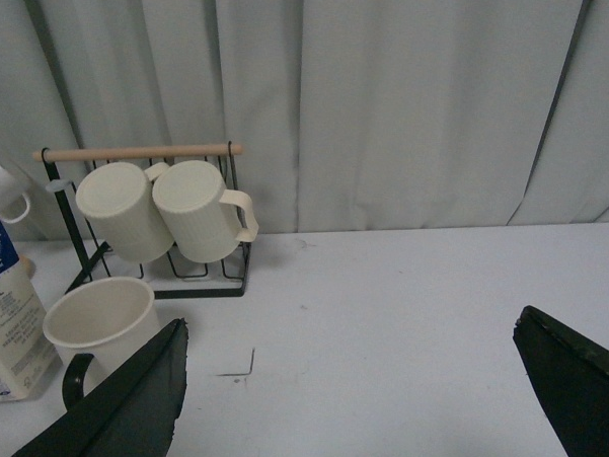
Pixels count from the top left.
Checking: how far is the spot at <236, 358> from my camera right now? Roughly 42.1 centimetres.
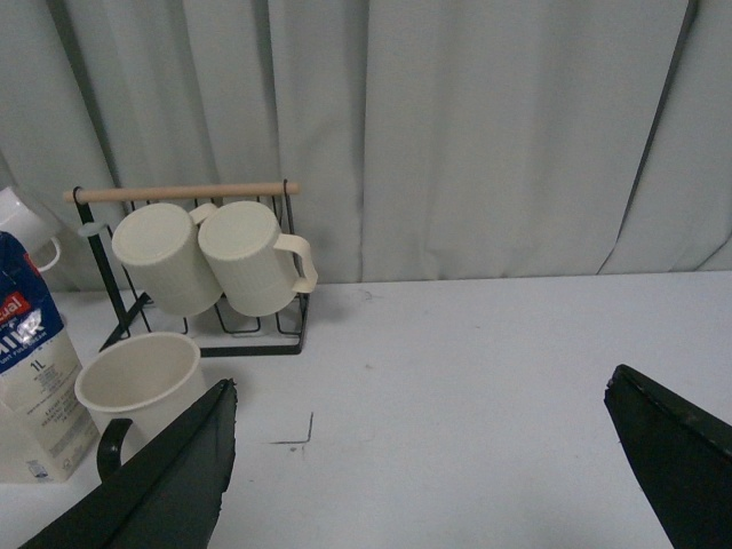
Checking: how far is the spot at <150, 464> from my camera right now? Roughly 7.2 centimetres.
